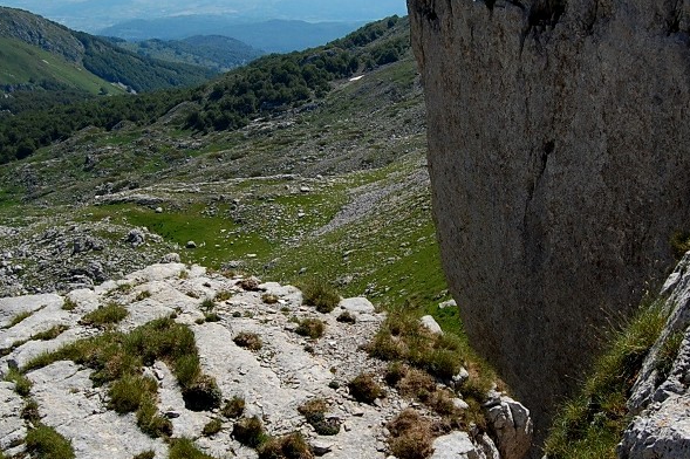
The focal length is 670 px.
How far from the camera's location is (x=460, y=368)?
14.7 metres

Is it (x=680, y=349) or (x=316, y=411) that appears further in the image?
(x=316, y=411)

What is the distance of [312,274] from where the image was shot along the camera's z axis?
6163cm

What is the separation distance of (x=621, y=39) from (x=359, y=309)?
410 inches

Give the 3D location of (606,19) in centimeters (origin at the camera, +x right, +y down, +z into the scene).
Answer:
(747, -601, 1866)

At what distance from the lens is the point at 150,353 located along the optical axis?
14.9 meters

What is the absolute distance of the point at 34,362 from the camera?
14.9 metres

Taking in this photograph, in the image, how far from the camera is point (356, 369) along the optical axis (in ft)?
48.5

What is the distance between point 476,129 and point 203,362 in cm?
1530

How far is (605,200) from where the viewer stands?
19.3 meters

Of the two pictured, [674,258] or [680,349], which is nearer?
[680,349]

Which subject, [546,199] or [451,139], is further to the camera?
[451,139]

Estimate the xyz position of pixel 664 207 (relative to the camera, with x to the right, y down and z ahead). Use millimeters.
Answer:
(8604, -584, 17550)

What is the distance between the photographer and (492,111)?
80.1ft

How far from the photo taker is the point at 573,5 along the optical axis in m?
19.6

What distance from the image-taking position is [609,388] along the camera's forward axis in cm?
923

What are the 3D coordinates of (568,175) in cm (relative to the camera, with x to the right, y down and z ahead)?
(703, -171, 2063)

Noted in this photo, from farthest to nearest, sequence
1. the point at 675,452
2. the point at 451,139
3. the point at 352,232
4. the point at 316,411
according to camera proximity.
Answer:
the point at 352,232 → the point at 451,139 → the point at 316,411 → the point at 675,452

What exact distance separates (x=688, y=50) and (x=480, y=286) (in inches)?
509

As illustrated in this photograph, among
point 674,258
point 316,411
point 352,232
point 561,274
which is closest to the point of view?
point 316,411

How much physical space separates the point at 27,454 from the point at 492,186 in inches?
705

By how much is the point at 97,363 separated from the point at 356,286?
4103 cm

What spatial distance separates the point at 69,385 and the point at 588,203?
14776mm
